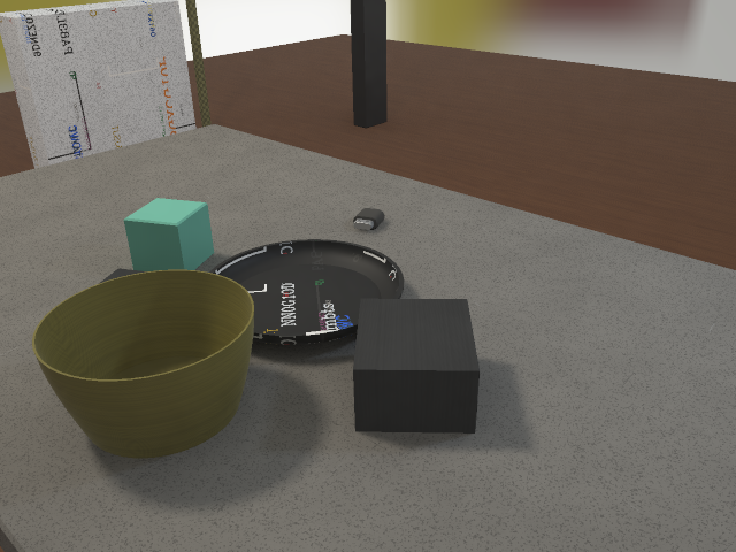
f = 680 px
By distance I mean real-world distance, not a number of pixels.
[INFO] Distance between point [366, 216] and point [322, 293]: 13.4 centimetres
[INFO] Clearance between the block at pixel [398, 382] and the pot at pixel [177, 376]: 5.7 centimetres
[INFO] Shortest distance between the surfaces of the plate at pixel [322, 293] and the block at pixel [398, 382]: 0.6 centimetres
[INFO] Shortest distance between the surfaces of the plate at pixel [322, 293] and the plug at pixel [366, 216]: 6.3 centimetres
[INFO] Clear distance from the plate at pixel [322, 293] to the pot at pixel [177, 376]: 1.4 centimetres
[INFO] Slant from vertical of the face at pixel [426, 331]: 90 degrees
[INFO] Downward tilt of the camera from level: 27 degrees
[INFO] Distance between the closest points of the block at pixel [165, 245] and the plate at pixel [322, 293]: 3.4 centimetres
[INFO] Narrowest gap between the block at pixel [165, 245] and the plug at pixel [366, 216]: 12.7 centimetres
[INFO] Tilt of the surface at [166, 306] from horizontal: 78 degrees
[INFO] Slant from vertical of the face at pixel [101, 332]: 13 degrees
